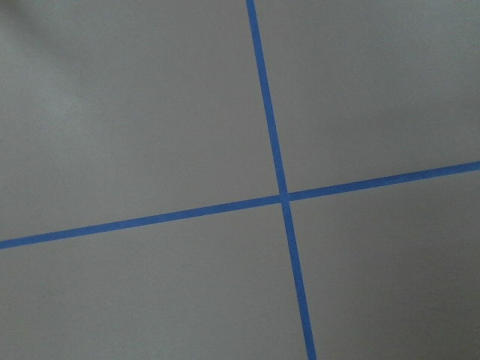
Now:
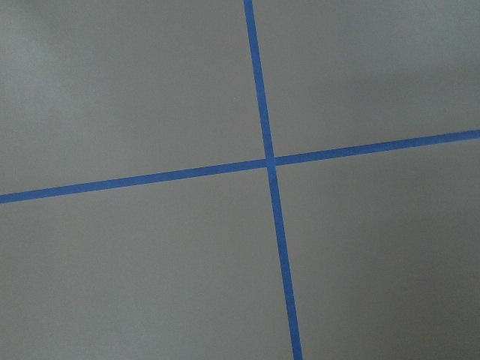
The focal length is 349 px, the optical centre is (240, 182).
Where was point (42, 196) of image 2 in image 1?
[74, 235]
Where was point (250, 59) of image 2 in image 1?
[262, 101]
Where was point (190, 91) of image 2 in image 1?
[207, 133]
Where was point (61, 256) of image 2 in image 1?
[91, 291]
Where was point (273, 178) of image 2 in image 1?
[287, 212]
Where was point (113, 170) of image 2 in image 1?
[138, 209]
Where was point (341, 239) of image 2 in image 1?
[356, 271]
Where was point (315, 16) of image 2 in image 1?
[322, 58]
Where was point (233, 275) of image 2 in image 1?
[252, 308]
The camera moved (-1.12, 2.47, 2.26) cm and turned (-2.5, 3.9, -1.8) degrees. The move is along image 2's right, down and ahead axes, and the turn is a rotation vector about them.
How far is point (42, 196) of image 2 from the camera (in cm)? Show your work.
Match in image 1: (74, 235)
Lens distortion: small
Without the rotation = (74, 235) rotated by (2.5, -3.9, 1.8) degrees = (43, 215)
Parallax in y = 215 - 196 = 19 px
Pixels from centre = 215 - 182 = 33 px
Depth = (focal length · move down - pixels from centre · move ahead) / parallax = (349 · 2.47 - 33 · 2.26) / 19 = (862.03 - 74.58) / 19 = 787.45 / 19 = 41.4 cm
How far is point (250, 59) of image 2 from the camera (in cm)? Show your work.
Match in image 1: (262, 101)
Lens distortion: small
Without the rotation = (262, 101) rotated by (2.5, -3.9, 1.8) degrees = (241, 85)
Parallax in y = 85 - 59 = 26 px
Pixels from centre = 85 - 182 = -97 px
Depth = (focal length · move down - pixels from centre · move ahead) / parallax = (349 · 2.47 - (-97) · 2.26) / 26 = (862.03 - (-219.22)) / 26 = 1081.25 / 26 = 41.6 cm
